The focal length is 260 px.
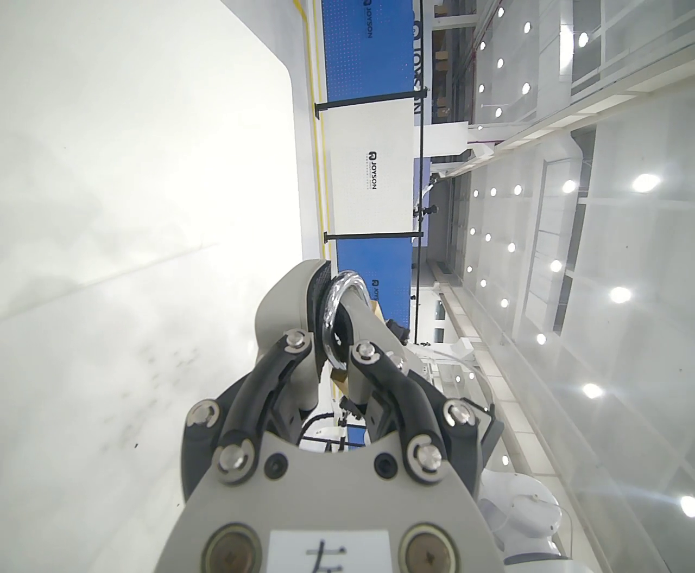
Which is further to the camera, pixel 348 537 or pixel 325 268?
pixel 325 268

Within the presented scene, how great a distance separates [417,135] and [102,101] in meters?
2.98

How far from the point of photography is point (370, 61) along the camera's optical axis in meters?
2.40

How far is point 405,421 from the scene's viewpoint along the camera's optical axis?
0.223ft

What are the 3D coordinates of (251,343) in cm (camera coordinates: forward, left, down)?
(42.5, 14.3, 9.3)

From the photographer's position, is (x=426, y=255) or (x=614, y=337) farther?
(x=426, y=255)

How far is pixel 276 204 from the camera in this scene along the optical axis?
1.600ft

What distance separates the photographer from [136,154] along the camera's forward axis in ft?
0.70

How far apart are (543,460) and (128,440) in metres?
6.64

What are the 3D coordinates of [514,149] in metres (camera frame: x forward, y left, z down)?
(5.331, -3.756, -2.935)

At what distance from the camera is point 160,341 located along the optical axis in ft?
0.81

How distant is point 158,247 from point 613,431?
576.4 cm

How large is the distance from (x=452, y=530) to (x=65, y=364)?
0.804 ft

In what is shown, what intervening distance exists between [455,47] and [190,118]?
7601mm

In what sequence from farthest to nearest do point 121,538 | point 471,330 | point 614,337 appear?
1. point 471,330
2. point 614,337
3. point 121,538

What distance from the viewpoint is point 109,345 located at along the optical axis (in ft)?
0.66

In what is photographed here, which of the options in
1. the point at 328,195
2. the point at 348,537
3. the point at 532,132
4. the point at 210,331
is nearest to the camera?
the point at 348,537

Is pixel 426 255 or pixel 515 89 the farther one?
pixel 426 255

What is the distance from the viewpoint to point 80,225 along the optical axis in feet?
0.57

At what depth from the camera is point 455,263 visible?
24.549ft

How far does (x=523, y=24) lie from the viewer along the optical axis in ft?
13.13

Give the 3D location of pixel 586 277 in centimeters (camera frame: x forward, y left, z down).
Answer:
(401.7, -404.9, -15.3)

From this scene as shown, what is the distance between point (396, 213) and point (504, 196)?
4636 millimetres
